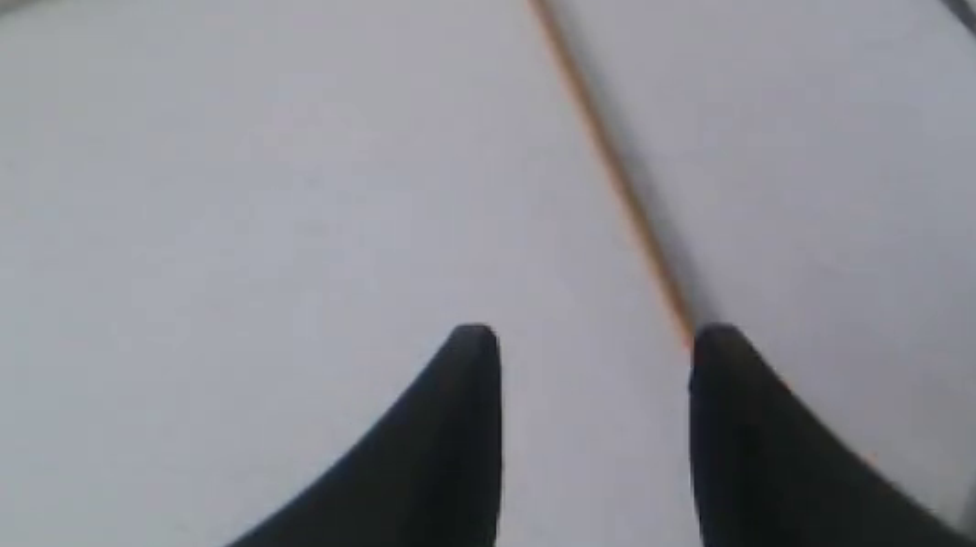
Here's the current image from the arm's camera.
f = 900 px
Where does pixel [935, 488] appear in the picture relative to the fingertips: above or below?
In the picture, pixel [935, 488] is below the fingertips.
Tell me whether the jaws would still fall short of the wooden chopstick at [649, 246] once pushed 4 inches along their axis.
Yes.
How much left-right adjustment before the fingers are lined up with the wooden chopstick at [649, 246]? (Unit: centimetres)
About 2.2 centimetres to the right, I think.
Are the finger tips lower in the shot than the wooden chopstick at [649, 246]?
Yes.
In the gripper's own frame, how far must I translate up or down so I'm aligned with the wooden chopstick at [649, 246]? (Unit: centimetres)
It's 7.2 centimetres down in the gripper's frame.
